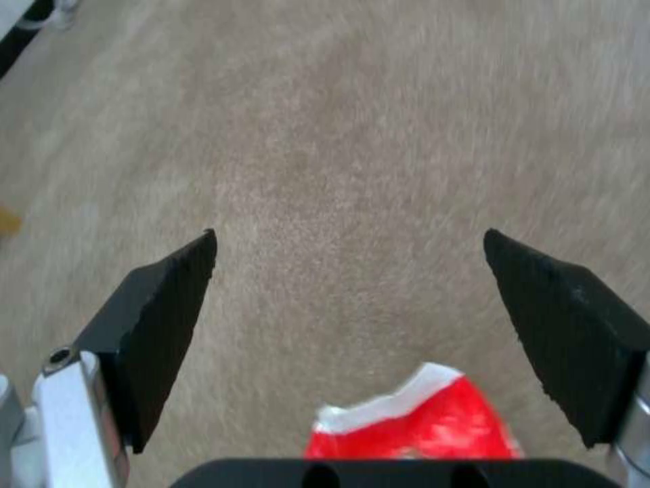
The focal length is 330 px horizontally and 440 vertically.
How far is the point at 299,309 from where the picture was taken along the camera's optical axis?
1.004 feet

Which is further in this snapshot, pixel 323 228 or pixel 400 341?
pixel 323 228

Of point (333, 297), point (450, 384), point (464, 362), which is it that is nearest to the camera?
point (450, 384)

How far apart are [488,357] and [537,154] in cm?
13.9

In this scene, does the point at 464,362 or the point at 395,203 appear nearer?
the point at 464,362

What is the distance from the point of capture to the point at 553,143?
273 mm

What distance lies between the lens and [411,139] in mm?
330

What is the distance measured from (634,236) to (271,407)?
0.287m

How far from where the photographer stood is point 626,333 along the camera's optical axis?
72 mm

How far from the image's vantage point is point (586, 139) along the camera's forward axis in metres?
0.264

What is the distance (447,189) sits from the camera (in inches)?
11.58

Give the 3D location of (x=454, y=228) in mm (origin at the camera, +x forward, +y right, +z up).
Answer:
(278, 109, 9)

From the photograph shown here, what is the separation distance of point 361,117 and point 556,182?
0.191 m

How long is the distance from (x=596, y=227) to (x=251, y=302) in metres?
0.291

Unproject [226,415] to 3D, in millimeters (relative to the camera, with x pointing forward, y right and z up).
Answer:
(294, -89, -116)

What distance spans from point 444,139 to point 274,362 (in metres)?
0.224

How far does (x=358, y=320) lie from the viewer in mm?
280

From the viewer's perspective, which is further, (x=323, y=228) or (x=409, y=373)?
(x=323, y=228)

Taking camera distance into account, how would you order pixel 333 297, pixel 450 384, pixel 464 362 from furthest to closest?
pixel 333 297 > pixel 464 362 > pixel 450 384

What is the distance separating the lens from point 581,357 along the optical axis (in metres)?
0.080

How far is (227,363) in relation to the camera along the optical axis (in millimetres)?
314

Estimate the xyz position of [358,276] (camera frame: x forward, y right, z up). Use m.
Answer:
(0.296, 0.029, -0.022)
